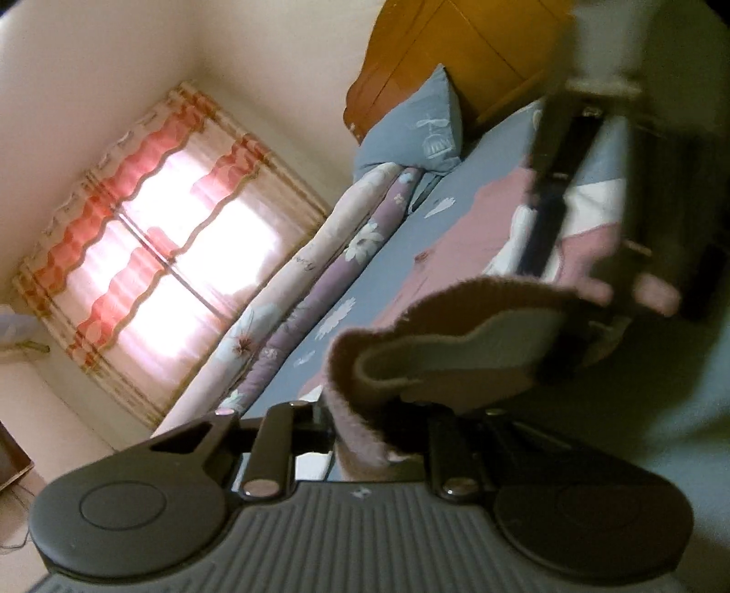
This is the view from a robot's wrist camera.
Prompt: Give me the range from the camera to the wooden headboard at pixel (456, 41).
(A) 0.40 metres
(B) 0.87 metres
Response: (B)

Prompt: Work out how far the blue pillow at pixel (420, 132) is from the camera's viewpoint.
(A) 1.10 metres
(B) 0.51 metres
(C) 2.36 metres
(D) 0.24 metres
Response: (A)

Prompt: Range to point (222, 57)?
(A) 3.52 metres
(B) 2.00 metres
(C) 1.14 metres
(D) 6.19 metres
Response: (B)

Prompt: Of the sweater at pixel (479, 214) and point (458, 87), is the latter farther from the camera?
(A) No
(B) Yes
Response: (B)

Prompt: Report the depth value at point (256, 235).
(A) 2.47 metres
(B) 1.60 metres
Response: (A)

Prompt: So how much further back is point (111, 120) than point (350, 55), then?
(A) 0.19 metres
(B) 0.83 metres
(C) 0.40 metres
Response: (C)

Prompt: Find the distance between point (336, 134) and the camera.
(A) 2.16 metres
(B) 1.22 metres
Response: (A)

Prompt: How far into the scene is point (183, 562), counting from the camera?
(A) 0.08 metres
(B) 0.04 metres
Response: (B)

